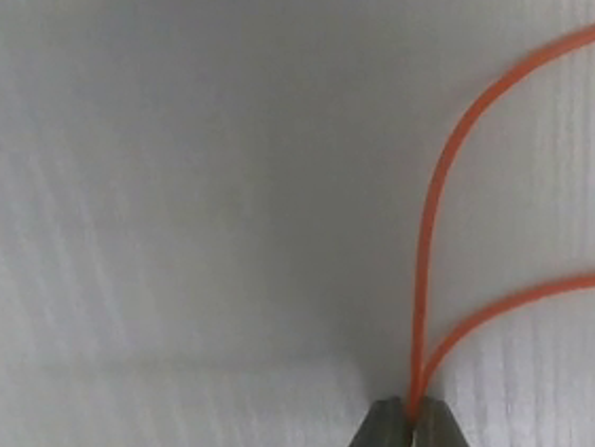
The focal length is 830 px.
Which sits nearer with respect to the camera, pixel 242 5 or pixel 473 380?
pixel 242 5

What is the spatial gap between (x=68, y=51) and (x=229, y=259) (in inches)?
1.50

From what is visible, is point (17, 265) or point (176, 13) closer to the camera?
point (176, 13)

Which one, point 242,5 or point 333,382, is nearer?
point 242,5

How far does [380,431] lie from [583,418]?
45 mm

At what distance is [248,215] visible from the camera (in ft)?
0.436

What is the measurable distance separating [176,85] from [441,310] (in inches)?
2.13

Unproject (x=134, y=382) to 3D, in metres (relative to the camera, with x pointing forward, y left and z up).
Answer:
(0.150, 0.029, -0.029)

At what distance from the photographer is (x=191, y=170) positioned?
0.131 meters

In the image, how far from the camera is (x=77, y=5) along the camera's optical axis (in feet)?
0.403

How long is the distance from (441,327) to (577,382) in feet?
0.088

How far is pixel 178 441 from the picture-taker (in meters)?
0.154

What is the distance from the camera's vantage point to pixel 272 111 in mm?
125

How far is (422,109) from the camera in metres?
0.122

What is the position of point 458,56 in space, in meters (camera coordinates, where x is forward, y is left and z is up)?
(0.118, -0.023, 0.023)

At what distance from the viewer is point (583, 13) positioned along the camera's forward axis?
11.4 cm

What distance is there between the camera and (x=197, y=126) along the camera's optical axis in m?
0.128
